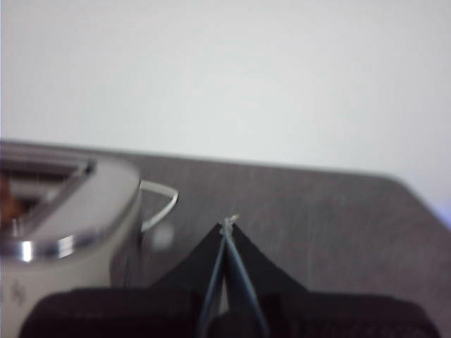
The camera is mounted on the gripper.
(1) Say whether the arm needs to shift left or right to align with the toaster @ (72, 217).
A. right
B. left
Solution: B. left
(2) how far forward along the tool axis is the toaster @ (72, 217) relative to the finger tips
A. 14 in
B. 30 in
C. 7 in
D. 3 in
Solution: D. 3 in
